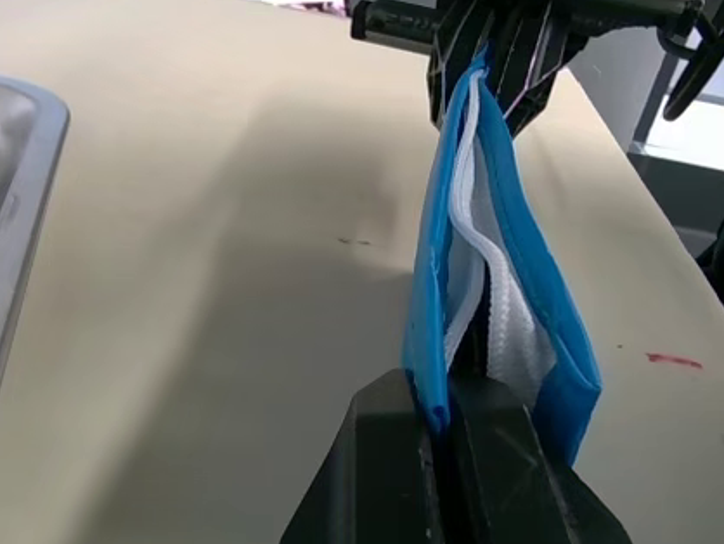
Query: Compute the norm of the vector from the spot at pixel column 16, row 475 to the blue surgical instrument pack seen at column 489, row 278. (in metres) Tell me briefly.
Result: Somewhere around 0.119 meters.
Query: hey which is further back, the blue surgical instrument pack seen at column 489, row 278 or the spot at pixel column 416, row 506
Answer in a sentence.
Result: I'd go with the blue surgical instrument pack seen at column 489, row 278.
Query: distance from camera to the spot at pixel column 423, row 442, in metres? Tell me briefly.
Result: Somewhere near 0.072 meters.
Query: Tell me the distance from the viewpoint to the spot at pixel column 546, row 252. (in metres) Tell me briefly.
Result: 0.103 meters from the camera.
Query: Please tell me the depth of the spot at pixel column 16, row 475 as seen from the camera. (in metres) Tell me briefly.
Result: About 0.150 meters.
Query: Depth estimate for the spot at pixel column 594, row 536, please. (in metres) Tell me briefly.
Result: 0.062 meters or so.
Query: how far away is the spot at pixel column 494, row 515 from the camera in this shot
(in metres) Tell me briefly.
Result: 0.062 meters, roughly.
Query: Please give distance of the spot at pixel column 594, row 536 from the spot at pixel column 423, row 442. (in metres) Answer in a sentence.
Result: That's roughly 0.019 meters.
